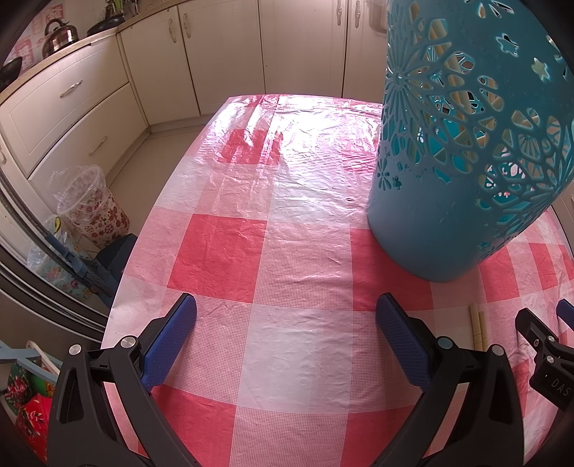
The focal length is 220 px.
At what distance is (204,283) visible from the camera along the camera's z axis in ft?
0.386

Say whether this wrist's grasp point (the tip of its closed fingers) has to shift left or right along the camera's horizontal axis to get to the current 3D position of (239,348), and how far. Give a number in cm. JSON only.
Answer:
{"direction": "left", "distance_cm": 2.3}

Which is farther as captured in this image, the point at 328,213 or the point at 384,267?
the point at 328,213

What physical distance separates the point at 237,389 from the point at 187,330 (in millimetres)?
39

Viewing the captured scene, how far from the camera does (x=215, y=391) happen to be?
84 millimetres

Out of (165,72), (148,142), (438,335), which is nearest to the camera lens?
(438,335)

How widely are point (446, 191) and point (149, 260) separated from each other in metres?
0.164

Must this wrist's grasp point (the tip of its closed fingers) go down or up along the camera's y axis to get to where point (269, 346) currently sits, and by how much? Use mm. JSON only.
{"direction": "down", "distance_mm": 21}

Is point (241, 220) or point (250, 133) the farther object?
point (250, 133)

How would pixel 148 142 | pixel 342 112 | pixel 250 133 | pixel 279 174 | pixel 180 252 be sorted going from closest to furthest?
pixel 180 252
pixel 279 174
pixel 250 133
pixel 342 112
pixel 148 142

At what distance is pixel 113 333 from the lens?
93 millimetres

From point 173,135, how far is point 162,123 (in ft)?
0.382

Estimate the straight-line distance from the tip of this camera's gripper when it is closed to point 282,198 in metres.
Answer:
0.064

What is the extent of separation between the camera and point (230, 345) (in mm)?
99

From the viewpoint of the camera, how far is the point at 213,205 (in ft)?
0.490

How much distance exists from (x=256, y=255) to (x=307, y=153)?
0.105 m

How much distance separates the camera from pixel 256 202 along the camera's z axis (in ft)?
0.497

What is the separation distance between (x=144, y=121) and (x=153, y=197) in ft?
2.012

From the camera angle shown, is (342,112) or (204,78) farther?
(204,78)

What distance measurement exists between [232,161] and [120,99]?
115.0cm

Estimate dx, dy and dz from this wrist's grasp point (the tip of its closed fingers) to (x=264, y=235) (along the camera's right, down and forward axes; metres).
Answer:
(-0.013, -0.034, 0.006)

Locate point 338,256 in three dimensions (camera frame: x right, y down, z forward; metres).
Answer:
(0.032, 0.014, 0.128)

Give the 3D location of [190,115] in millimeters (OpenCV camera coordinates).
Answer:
(-516, -641, 1001)

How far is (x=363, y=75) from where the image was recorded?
0.761 m

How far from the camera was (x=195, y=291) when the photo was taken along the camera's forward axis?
11.5 centimetres

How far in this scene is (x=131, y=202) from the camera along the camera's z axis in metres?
0.774

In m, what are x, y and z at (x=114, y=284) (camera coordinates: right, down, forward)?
(-0.465, 0.139, 0.457)
